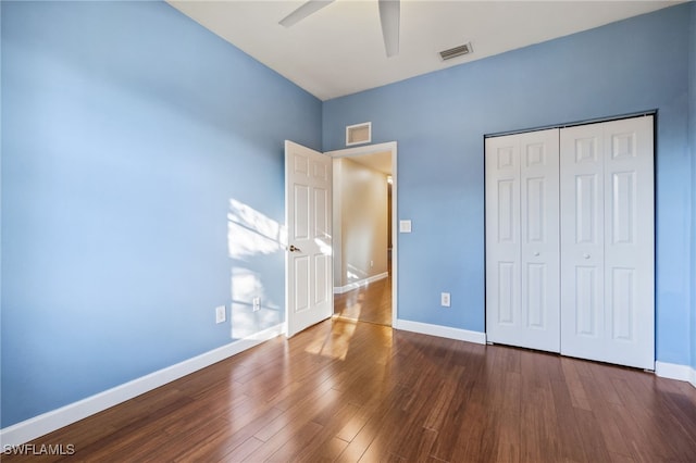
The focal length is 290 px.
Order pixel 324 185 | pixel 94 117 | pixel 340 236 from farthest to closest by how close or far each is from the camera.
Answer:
1. pixel 340 236
2. pixel 324 185
3. pixel 94 117

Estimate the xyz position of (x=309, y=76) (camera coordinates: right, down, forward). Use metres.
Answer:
(-0.43, -1.73, 3.23)

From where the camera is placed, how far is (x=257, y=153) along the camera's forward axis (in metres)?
2.91

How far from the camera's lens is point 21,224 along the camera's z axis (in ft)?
4.99

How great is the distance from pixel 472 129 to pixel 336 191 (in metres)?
2.69

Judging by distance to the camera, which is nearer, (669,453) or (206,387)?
(669,453)

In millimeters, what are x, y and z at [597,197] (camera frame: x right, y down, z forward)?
(2123, -291, 2461)

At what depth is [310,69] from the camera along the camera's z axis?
10.1 ft

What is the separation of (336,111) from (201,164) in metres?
2.01

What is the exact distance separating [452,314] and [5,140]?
3506mm

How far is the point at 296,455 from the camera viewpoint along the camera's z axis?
1.45 m

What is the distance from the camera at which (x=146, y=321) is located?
2.04 metres

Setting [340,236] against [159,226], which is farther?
[340,236]

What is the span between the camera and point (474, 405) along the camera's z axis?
187cm

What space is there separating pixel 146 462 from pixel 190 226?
1494mm

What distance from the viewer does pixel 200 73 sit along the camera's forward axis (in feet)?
7.89

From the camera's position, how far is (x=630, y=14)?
2.30 metres

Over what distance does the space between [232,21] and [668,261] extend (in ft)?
12.9

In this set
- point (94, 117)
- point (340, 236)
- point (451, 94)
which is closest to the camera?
point (94, 117)

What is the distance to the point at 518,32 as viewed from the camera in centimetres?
249

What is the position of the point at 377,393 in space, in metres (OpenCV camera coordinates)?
(0.21, 1.13, 2.00)

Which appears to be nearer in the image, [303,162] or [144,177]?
[144,177]

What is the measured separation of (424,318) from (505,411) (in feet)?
4.55
